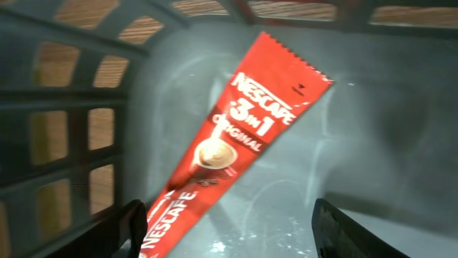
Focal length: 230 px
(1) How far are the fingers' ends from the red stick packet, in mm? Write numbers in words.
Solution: Sixty-two millimetres.
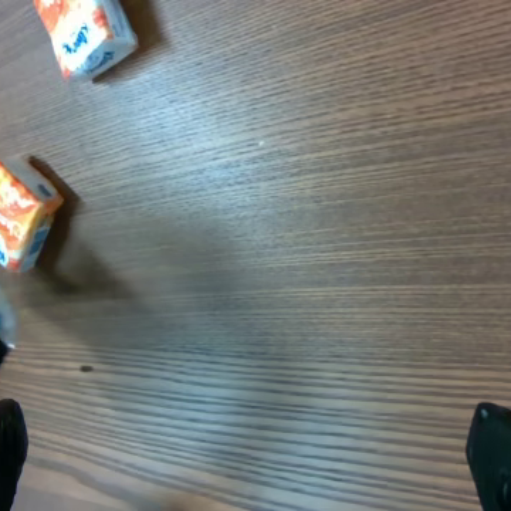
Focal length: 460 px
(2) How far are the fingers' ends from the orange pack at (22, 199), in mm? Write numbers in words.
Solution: Two hundred eighty-one millimetres.
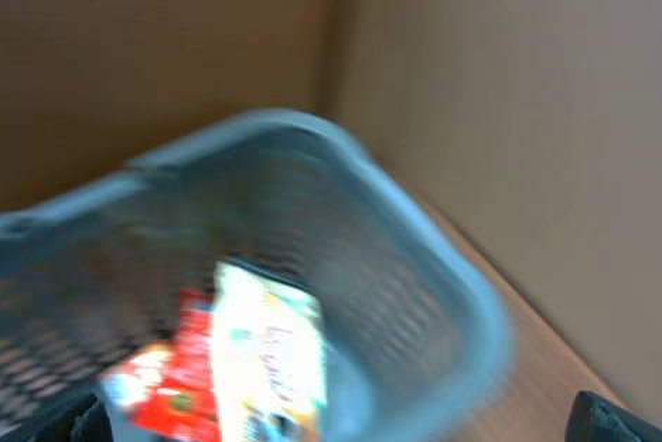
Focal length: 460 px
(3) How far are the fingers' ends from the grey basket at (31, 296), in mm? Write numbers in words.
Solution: Three hundred eighty millimetres.
